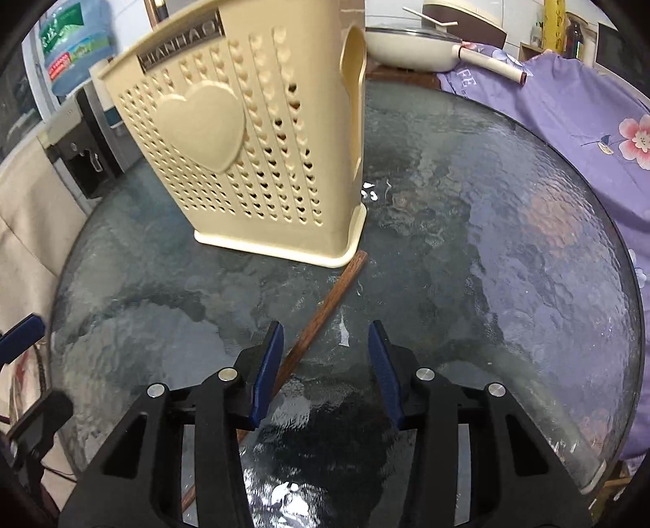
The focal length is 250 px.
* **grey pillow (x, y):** grey pillow not visible
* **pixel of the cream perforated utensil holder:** <252, 138>
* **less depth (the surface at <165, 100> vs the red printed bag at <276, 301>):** not in the image
